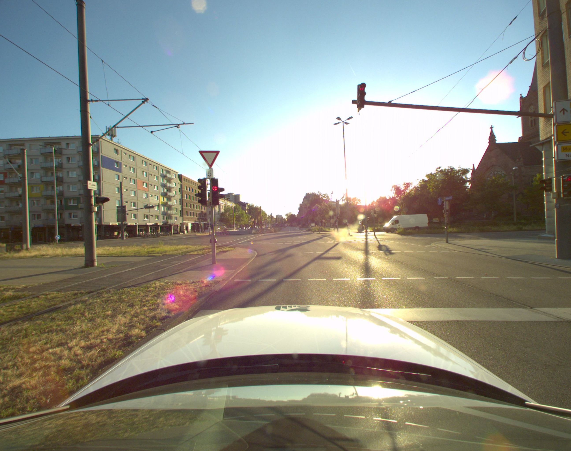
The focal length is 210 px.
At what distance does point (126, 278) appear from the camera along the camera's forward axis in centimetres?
677

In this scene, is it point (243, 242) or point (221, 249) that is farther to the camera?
point (243, 242)

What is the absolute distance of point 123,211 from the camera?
4363 cm

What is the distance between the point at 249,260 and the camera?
31.1 ft

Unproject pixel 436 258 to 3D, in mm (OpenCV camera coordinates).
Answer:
(6431, 1468, 9367)

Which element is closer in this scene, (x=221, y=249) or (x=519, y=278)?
(x=519, y=278)

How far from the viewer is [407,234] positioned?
2562 centimetres

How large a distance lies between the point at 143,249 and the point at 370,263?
562 inches

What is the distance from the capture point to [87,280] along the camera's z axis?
6.85 metres

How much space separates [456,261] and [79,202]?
60.4m

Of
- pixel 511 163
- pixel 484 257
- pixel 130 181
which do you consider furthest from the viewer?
pixel 511 163

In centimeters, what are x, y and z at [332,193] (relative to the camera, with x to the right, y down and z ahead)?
(1455, -1040, 7312)

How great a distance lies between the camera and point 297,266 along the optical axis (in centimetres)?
788

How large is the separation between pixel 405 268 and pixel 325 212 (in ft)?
159

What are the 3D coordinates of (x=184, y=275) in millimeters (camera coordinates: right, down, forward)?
(-3285, 1601, 6714)

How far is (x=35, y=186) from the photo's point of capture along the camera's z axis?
43.4 metres

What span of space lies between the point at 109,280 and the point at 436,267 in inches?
424

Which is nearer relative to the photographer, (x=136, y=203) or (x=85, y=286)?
(x=85, y=286)

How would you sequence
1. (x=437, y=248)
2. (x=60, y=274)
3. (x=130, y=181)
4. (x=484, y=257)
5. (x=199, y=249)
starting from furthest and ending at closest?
(x=130, y=181) → (x=199, y=249) → (x=437, y=248) → (x=484, y=257) → (x=60, y=274)

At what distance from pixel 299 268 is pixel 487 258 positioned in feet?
27.3

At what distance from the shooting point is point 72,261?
10354 mm

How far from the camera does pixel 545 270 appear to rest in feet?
22.4

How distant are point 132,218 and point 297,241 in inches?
1967
